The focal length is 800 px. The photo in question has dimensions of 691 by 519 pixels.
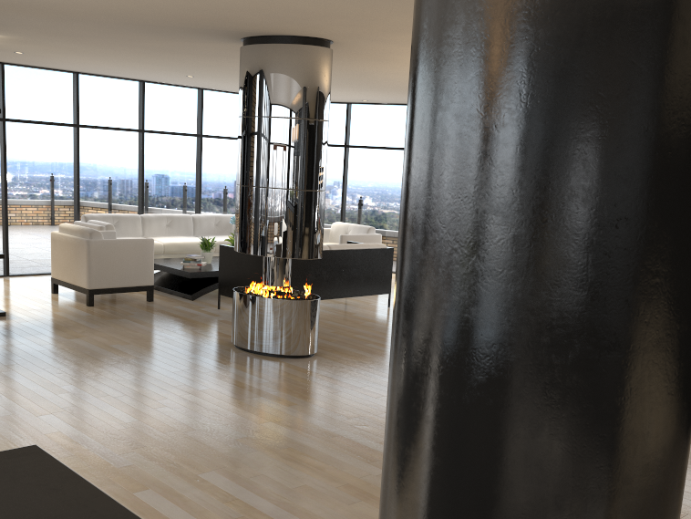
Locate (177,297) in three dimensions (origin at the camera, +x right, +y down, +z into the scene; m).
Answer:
(-2.07, 0.47, 9.91)

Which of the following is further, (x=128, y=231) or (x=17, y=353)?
(x=128, y=231)

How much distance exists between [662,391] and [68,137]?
10.4 meters

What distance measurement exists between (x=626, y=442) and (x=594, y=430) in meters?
0.10

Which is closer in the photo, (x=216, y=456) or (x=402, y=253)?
(x=402, y=253)

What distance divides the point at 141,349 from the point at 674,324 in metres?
5.77

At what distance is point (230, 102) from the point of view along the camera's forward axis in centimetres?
1291

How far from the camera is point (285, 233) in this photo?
22.9 ft

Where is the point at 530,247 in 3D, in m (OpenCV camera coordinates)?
(0.46, -0.03, 2.01)

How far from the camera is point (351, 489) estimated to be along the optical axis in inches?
168

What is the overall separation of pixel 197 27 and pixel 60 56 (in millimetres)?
3369

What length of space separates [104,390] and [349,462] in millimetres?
2151

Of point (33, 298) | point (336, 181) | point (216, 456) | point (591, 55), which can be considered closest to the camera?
point (591, 55)

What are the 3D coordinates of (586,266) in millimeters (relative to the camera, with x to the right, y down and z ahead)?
(601, 19, 2002)

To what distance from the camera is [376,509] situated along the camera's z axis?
4027 mm

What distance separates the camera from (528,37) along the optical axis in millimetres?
1970

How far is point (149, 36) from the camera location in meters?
7.41

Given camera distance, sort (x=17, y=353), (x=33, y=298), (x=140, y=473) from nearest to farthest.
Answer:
(x=140, y=473), (x=17, y=353), (x=33, y=298)

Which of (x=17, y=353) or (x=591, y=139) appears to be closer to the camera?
(x=591, y=139)

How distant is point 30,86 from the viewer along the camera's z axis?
35.4 feet

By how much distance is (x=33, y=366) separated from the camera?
6403 mm

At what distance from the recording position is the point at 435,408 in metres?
2.15

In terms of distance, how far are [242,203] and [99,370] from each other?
6.26 feet
